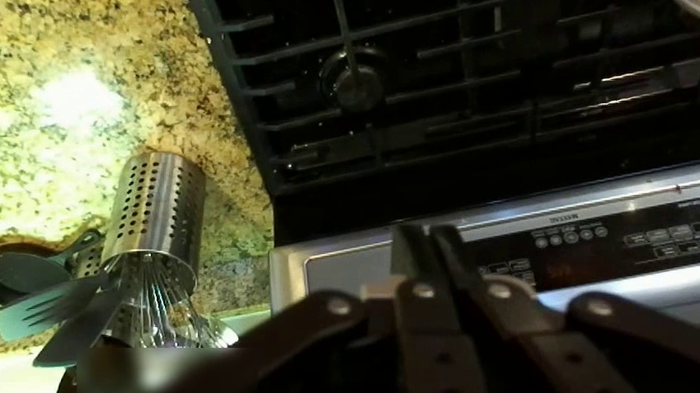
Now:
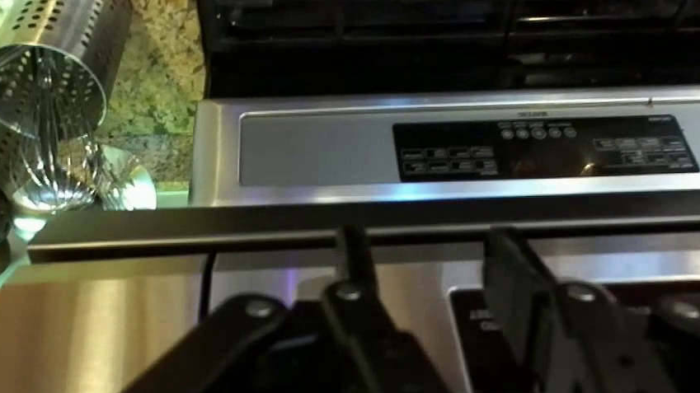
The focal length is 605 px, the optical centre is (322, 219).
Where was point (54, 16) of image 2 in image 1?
[146, 218]
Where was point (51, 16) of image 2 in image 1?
[144, 219]
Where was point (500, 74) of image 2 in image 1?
[532, 175]
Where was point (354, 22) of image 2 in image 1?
[392, 151]
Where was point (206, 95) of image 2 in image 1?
[276, 231]
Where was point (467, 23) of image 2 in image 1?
[494, 132]
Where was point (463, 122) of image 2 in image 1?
[499, 236]
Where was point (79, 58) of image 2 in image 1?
[168, 250]
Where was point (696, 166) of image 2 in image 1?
out of view
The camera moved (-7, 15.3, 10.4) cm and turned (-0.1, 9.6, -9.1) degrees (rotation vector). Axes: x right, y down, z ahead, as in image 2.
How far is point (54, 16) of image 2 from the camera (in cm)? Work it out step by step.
Match in image 1: (146, 218)
Lens distortion: small
Corrected for the turn = (146, 218) rotated by (0.1, -9.6, 9.1) degrees = (32, 179)
Parallax in y = 179 − 16 = 163 px
Pixels from centre = 179 − 219 = -40 px
Depth = (focal length × move down − pixels from centre × move ahead) / parallax = (605 × 15.3 − (-40) × 10.4) / 163 = (9256.5 − (-416)) / 163 = 9672.5 / 163 = 59.3 cm
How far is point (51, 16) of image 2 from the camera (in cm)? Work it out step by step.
Match in image 1: (144, 219)
Lens distortion: small
Corrected for the turn = (144, 219) rotated by (0.1, -9.6, 9.1) degrees = (30, 179)
Parallax in y = 179 − 16 = 163 px
Pixels from centre = 179 − 219 = -40 px
Depth = (focal length × move down − pixels from centre × move ahead) / parallax = (605 × 15.3 − (-40) × 10.4) / 163 = (9256.5 − (-416)) / 163 = 9672.5 / 163 = 59.3 cm
